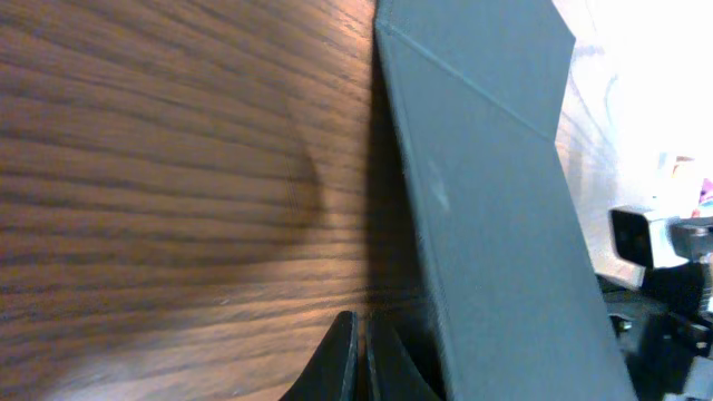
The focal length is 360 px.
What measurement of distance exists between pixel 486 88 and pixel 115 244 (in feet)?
0.558

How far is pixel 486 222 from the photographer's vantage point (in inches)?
5.51

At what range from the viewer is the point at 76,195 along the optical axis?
2.84 inches

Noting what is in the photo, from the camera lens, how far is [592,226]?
1.368ft

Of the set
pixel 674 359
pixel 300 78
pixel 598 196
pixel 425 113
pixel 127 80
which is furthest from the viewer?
pixel 598 196

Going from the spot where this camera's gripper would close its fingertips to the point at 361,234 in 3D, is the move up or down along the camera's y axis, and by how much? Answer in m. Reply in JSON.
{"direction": "up", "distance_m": 0.021}

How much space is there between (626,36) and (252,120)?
446 millimetres

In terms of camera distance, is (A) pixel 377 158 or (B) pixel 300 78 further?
(A) pixel 377 158

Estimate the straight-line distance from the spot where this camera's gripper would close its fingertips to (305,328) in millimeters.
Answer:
34

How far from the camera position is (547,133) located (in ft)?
0.825

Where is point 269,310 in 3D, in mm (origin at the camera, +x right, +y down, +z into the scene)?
(-28, 34, 111)

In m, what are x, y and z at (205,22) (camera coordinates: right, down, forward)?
(-0.036, -0.042, 0.084)

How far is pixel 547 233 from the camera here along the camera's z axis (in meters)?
0.194

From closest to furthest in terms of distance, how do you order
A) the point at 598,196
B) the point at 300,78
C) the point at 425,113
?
the point at 300,78, the point at 425,113, the point at 598,196

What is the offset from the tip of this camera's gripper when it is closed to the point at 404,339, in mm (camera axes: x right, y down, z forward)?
(22, 31, 74)

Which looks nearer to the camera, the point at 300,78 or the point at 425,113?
the point at 300,78

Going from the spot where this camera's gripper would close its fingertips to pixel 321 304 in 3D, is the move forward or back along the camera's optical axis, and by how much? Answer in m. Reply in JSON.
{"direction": "forward", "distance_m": 0.032}

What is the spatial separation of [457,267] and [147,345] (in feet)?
0.288

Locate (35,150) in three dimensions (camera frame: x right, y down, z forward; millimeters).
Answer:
(-60, -9, 67)

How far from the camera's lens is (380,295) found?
0.151 meters

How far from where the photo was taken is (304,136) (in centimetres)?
11.0

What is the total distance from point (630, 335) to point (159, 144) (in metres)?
0.300

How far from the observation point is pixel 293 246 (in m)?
0.114

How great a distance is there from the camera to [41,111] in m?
0.066

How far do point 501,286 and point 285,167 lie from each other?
8.9 cm

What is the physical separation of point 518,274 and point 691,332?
0.564 ft
